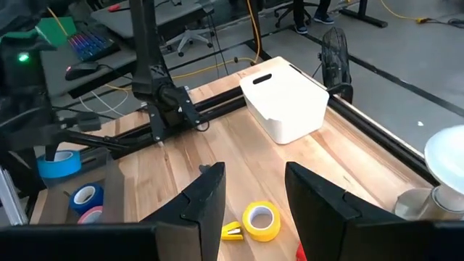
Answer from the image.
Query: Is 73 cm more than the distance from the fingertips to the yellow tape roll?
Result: yes
